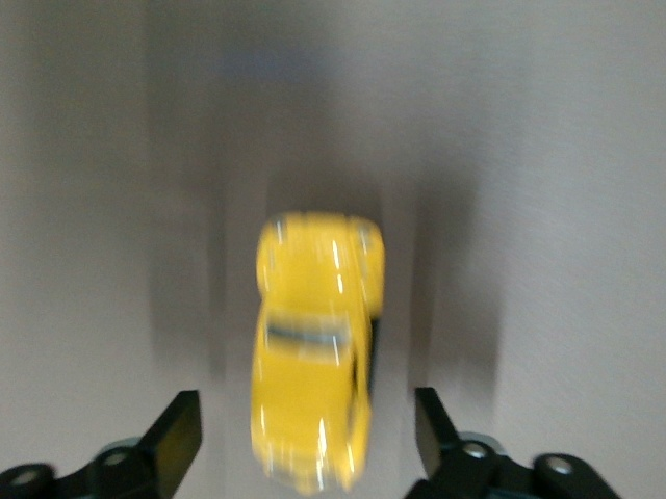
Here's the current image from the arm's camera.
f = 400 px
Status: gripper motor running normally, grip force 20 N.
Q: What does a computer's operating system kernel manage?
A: Hardware, memory and running processes
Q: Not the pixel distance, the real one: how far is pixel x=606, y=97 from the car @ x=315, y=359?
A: Around 13 cm
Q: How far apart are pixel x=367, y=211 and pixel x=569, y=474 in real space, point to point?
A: Around 10 cm
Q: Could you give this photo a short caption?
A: Yellow toy car between gripper fingers
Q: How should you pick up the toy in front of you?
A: Centre the fingers on either side of its body and close them gently so it doesn't roll or get scratched.
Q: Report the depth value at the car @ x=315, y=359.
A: Around 13 cm
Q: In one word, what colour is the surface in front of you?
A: Grey
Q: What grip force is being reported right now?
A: The reported grip force is 20 N.
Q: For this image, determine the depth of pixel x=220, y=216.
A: Around 16 cm
